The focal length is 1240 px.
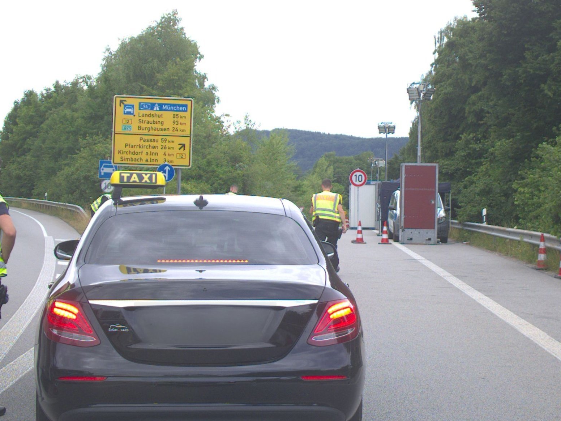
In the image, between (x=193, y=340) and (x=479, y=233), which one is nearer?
(x=193, y=340)

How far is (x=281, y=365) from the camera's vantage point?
6159 mm

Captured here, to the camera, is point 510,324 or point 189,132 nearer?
point 510,324

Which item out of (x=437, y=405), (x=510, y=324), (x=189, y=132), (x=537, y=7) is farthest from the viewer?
(x=189, y=132)

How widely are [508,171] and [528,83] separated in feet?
27.1

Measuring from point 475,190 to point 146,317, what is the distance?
43547 mm

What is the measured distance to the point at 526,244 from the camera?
3259 cm

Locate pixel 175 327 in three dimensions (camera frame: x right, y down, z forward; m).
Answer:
(-0.53, 0.59, 6.27)

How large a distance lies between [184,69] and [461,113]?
24683mm

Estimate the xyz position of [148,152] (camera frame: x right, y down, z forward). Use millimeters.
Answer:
(-5514, -2385, 51756)

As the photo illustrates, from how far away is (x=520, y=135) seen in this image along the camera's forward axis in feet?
143

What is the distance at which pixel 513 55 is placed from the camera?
42.5 metres

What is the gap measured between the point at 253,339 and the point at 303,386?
1.49 ft

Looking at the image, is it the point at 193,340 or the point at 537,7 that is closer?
the point at 193,340

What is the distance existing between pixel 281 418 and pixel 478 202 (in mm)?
42537

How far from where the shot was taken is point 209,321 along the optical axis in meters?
6.21

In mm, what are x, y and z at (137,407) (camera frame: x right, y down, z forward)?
(-704, 962, 6097)

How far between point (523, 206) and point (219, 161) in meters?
20.7

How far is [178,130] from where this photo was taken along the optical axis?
5192cm

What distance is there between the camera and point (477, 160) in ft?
188

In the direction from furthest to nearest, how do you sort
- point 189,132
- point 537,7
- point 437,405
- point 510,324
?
point 189,132, point 537,7, point 510,324, point 437,405

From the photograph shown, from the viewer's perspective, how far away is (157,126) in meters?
51.8

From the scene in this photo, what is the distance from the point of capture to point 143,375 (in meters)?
6.03
